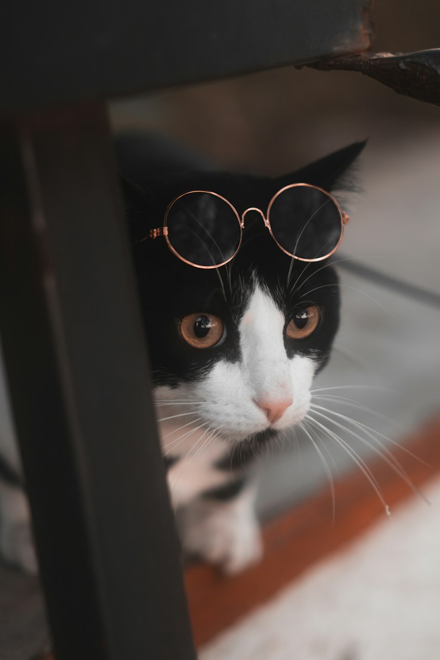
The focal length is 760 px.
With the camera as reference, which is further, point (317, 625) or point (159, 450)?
point (317, 625)

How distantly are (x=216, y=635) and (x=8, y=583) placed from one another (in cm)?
22

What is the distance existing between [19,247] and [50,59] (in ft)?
0.25

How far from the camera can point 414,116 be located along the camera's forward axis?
2.75 metres

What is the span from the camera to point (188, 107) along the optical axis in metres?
2.34

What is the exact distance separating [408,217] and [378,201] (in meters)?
0.13

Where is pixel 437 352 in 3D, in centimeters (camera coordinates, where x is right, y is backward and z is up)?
(36, -126, -4)

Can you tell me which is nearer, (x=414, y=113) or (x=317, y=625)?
(x=317, y=625)

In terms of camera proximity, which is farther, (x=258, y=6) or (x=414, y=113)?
(x=414, y=113)

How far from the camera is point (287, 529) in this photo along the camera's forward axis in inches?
34.4

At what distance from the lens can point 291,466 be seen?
0.96 metres

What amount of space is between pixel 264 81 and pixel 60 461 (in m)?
2.36

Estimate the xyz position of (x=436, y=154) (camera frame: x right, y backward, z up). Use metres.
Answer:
(0.73, -2.51, 0.59)

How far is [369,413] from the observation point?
1.01m

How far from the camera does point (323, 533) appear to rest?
890 mm

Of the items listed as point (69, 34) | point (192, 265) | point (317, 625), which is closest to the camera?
point (69, 34)

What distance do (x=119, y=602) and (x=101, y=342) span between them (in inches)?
4.5

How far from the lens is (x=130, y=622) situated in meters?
0.34

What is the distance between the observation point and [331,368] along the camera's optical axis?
2.45 ft

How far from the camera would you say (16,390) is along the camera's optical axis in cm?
33

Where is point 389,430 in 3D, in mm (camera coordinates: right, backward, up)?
(223, -997, -131)

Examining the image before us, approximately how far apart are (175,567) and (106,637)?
0.04 metres

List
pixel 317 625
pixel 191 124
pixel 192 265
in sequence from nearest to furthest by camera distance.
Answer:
pixel 192 265 < pixel 317 625 < pixel 191 124
